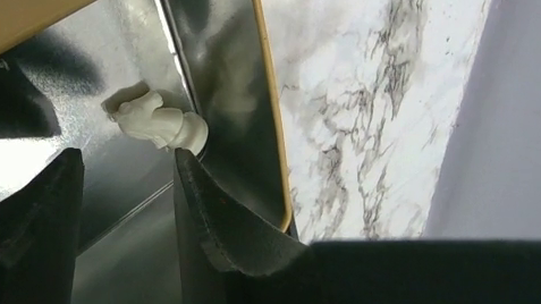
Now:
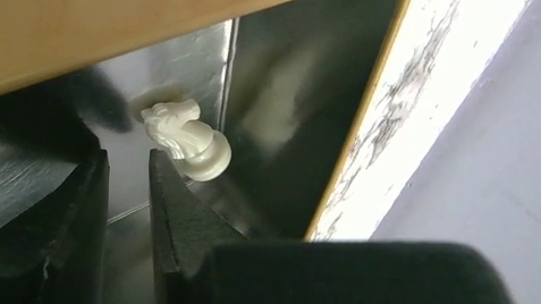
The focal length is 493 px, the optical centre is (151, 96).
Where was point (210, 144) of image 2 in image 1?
[182, 125]
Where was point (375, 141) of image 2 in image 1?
[389, 89]
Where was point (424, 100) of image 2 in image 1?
[430, 36]
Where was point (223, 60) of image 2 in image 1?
[172, 52]
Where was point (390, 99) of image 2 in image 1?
[385, 44]
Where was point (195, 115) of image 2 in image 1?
[158, 102]
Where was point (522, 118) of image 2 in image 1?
out of view
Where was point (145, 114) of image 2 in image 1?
[115, 114]
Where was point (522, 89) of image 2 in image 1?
out of view
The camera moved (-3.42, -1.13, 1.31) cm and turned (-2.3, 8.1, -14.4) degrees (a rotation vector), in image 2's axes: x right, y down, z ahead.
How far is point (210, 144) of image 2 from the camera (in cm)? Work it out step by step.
Same point in image 1: (182, 125)
Lens distortion: small
With the camera's turn undone = (182, 125) rotated by (2.3, -8.1, 14.4) degrees = (107, 103)
Disparity in x = 107 - 210 = -103 px
Pixels from centre = 107 - 151 = -44 px
Depth = (focal length * move right - pixels from centre * move ahead) / disparity = (493 * (-3.42) - (-44) * 1.31) / (-103) = (-1686.06 - (-57.64)) / (-103) = -1628.42 / (-103) = 15.8 cm
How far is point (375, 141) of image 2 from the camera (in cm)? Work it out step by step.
Same point in image 1: (389, 89)
Lens distortion: small
With the camera's turn undone = (389, 89) rotated by (2.3, -8.1, 14.4) degrees = (306, 118)
Disparity in x = 306 - 375 = -69 px
Pixels from centre = 306 - 151 = 155 px
Depth = (focal length * move right - pixels from centre * move ahead) / disparity = (493 * (-3.42) - 155 * 1.31) / (-69) = (-1686.06 - 203.05) / (-69) = -1889.11 / (-69) = 27.4 cm
